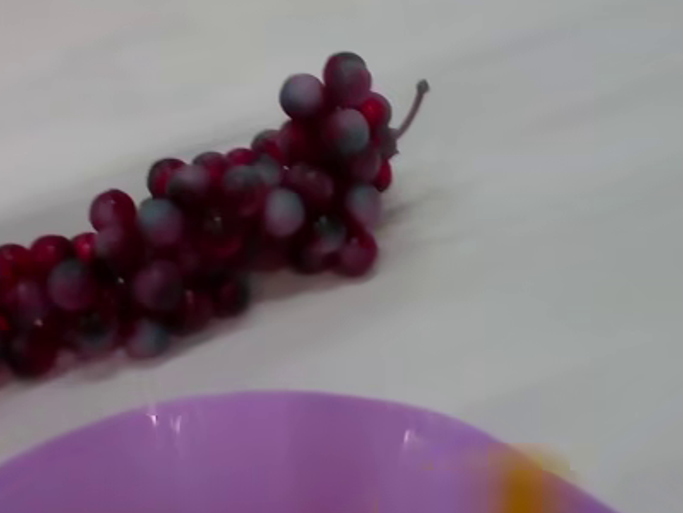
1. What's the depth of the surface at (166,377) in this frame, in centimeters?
Approximately 35.5cm.
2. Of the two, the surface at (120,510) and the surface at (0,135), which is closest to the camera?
The surface at (120,510).
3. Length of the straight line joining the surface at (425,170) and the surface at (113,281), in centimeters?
Approximately 15.4cm.
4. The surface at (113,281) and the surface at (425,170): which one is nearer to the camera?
The surface at (113,281).
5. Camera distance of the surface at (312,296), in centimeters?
Approximately 38.6cm.
